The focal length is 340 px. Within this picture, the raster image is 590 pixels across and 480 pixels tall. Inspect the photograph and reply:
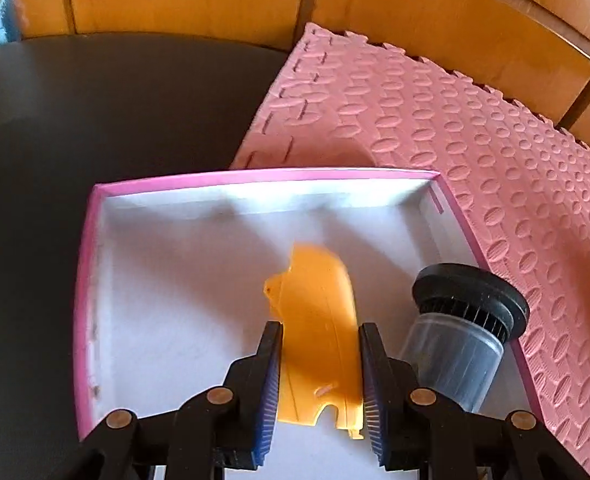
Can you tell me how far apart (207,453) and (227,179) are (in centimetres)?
12.2

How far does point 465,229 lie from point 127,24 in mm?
498

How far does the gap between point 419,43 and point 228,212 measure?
0.322 m

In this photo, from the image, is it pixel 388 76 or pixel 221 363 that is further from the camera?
pixel 388 76

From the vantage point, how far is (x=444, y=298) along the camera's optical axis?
12.5cm

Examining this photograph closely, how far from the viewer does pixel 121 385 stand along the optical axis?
120 mm

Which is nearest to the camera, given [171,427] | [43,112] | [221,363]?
[171,427]

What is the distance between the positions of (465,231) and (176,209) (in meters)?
0.149

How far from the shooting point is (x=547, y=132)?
1.034 ft

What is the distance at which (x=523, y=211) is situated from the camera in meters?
0.227

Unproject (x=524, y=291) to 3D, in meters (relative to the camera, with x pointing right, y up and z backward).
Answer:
(0.155, -0.035, -0.187)

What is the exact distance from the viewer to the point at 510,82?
12.76 inches

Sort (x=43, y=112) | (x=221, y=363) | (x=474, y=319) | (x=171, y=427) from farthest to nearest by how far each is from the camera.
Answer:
(x=43, y=112) → (x=221, y=363) → (x=474, y=319) → (x=171, y=427)

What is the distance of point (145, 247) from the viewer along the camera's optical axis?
0.154m

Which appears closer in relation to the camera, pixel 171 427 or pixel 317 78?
pixel 171 427

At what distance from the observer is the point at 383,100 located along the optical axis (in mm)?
264

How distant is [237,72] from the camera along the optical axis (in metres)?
0.310

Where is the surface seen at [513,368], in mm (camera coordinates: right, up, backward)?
(105, -62, -129)

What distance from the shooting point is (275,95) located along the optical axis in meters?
0.243

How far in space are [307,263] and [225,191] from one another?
0.066 metres

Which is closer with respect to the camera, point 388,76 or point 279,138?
point 279,138

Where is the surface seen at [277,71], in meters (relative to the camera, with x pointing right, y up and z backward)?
(-0.020, 0.174, -0.317)

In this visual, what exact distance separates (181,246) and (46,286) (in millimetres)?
105
